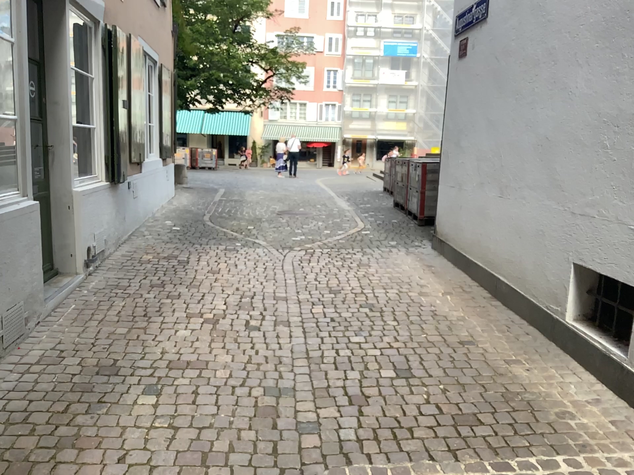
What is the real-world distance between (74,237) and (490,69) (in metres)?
3.90

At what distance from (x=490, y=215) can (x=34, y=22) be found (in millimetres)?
3904

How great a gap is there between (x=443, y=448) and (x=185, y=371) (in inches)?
57.3

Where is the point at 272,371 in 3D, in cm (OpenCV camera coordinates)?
(-23, 77, 306)

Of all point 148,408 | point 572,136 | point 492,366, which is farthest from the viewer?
point 572,136

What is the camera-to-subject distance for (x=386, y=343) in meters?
3.48

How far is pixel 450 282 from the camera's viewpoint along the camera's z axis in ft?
16.3

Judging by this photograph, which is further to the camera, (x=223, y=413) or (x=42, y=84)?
(x=42, y=84)

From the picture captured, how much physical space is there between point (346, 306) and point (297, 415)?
168cm

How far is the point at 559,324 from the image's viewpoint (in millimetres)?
3447

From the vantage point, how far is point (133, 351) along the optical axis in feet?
10.5

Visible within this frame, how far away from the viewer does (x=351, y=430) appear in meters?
2.48

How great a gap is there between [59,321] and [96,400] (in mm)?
1205

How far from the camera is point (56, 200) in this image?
13.9 feet

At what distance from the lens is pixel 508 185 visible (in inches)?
168

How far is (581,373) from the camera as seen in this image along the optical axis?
308cm

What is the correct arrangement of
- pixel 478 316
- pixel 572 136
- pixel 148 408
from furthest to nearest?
pixel 478 316
pixel 572 136
pixel 148 408

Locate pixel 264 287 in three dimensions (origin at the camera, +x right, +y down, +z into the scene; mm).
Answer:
(-412, 434, 4664)

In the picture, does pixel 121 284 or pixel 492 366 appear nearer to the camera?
pixel 492 366

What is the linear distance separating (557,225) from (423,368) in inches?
53.4

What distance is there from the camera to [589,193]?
3180 millimetres

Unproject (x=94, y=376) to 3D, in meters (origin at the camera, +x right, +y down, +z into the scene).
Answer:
(-1.18, 0.75, 2.87)
